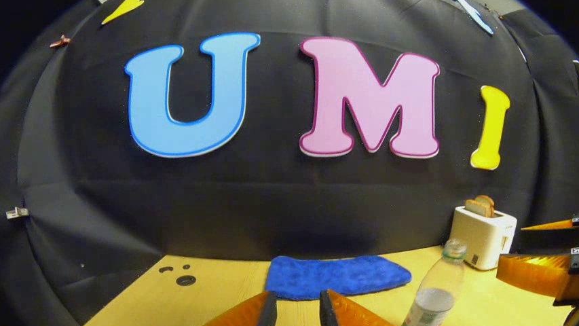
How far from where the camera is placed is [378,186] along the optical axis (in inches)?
17.72

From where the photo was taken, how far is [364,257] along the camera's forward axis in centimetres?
48.7

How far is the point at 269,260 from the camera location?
20.69 inches

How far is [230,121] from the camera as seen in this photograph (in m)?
0.410

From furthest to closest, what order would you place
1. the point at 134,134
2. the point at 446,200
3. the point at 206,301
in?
the point at 446,200
the point at 134,134
the point at 206,301

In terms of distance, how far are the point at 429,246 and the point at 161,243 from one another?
815 mm

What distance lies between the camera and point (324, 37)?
38.6 centimetres

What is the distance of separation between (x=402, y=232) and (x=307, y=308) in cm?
33.3

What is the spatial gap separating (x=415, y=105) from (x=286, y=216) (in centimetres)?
41.2

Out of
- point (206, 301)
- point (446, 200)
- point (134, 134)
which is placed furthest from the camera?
point (446, 200)

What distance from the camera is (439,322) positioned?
149 mm

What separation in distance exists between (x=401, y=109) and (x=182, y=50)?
19.47 inches

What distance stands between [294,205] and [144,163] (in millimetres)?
370

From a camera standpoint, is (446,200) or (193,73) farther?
(446,200)

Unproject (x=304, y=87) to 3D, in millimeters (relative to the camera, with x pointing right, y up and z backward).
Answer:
(29, 172, -409)

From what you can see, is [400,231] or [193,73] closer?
[193,73]

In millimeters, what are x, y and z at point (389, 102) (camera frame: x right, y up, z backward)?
(209, 150, -405)

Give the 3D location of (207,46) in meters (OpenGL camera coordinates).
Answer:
(-0.174, 0.292, -0.377)

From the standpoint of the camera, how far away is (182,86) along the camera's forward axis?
1.281 feet

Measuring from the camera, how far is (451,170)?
438mm

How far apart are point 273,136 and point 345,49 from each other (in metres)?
0.268

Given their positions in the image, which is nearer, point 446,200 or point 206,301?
point 206,301

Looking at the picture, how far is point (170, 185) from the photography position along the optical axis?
0.444 m
